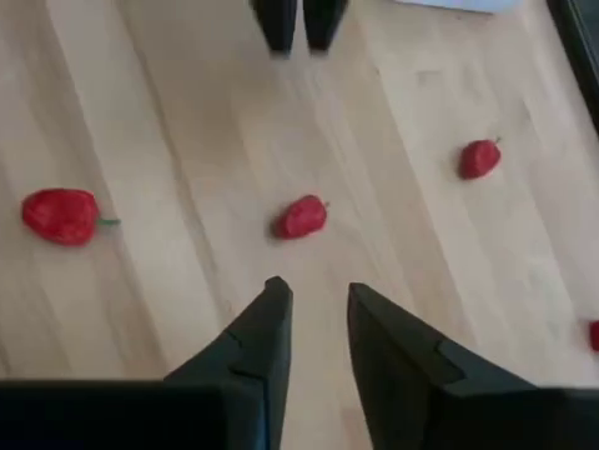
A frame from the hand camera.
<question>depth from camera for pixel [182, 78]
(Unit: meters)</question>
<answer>0.266 m</answer>
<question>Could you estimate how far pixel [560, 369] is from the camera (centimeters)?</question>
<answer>38.2 cm</answer>
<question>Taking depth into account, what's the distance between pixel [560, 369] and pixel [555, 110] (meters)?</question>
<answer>0.275 m</answer>
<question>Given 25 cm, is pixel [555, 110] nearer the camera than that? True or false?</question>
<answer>False</answer>
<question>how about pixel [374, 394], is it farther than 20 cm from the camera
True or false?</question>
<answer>False</answer>
